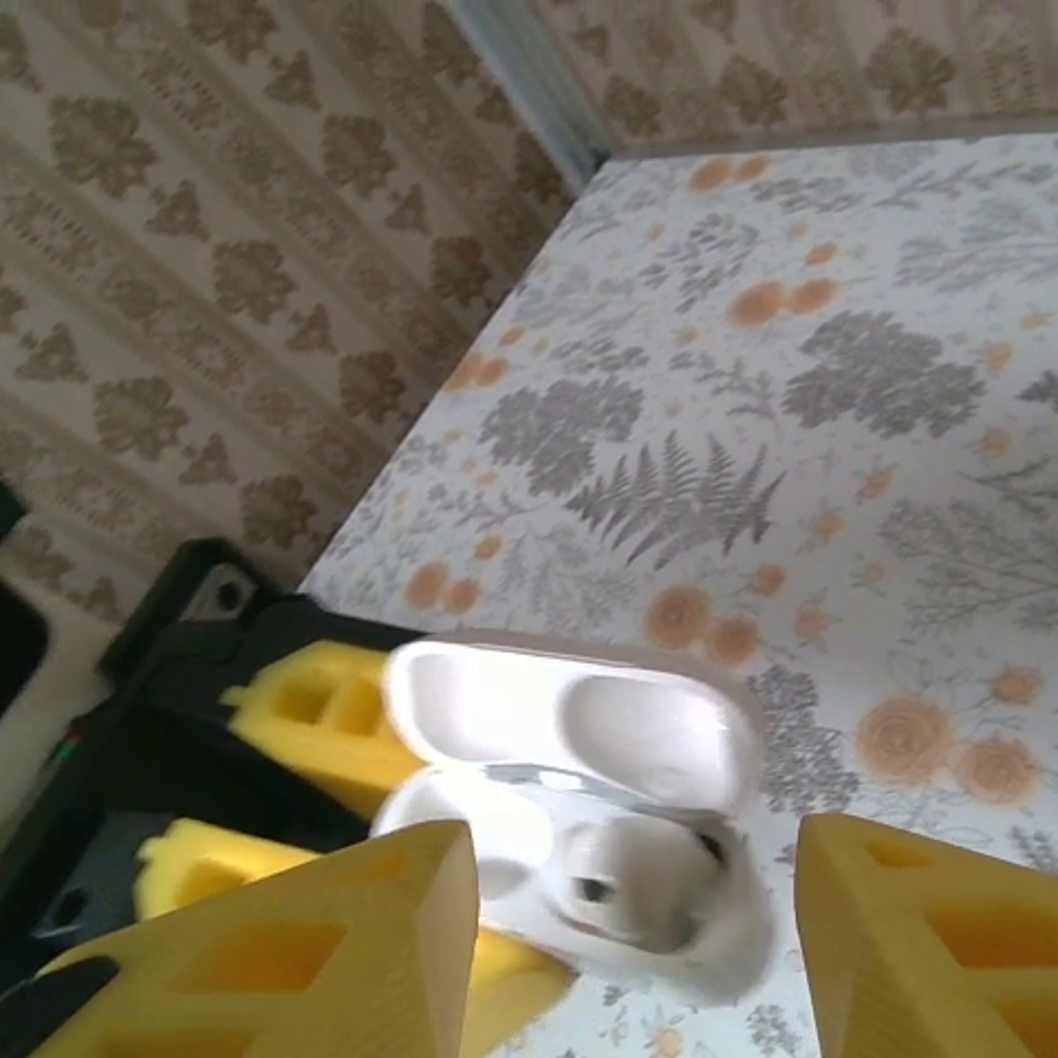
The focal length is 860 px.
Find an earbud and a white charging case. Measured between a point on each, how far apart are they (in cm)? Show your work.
Earbud: pixel (642, 876), depth ~ 10.7 cm
White charging case: pixel (547, 737), depth ~ 12.1 cm
Gap in the image plane ~ 1.9 cm
Depth gap = 12.1 - 10.7 = 1.4 cm
Distance = sqrt(gap in the image plane**2 + depth gap**2) = sqrt(1.9**2 + 1.4**2) = 2.4 cm
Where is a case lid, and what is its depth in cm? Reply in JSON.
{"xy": [651, 726], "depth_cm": 11.4}
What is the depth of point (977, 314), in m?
0.49
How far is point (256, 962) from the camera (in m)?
0.07
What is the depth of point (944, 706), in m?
0.38
